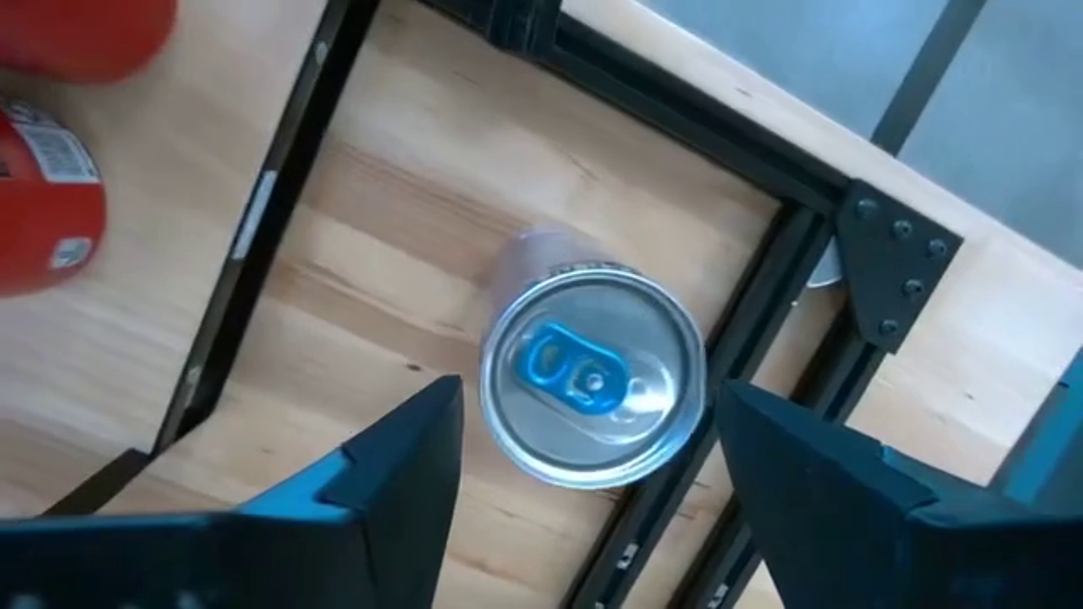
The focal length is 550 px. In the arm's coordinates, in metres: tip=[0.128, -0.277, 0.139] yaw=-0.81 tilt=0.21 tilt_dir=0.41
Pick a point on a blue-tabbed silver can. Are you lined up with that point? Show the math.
Blue-tabbed silver can: pixel (593, 376)
Spot straight below the gripper: (594, 378)
Gap right in the picture ≈ -0.001 m
Gap up in the picture ≈ 0.001 m
Picture right, in the arm's axes = (cos(yaw), sin(yaw)) = (cos(-0.81), sin(-0.81)) = (0.689, -0.724)
Picture up, in the arm's axes = (-sin(yaw), cos(yaw)) = (0.724, 0.689)
Move = gap right × picture right + gap up × picture up = -0.001 × (0.689, -0.724) + 0.001 × (0.724, 0.689) = (0.000, 0.001) m
New position = tip + move = (0.128, -0.277) + (0.000, 0.001) = (0.128, -0.276) m
Distance to move = √(0.000² + 0.001²) = 0.001 m
Lined up (within 0.02 m)? 0.001 < 0.02, so yes
